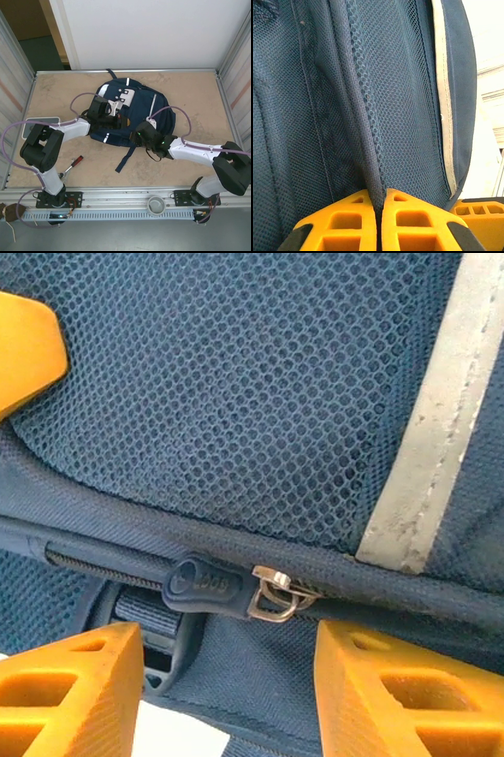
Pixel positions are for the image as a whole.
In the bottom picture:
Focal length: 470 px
Operator: Is moving up or moving down in the wrist cam view what aims the gripper at the metal slider @ (276,594)?
Robot: Up.
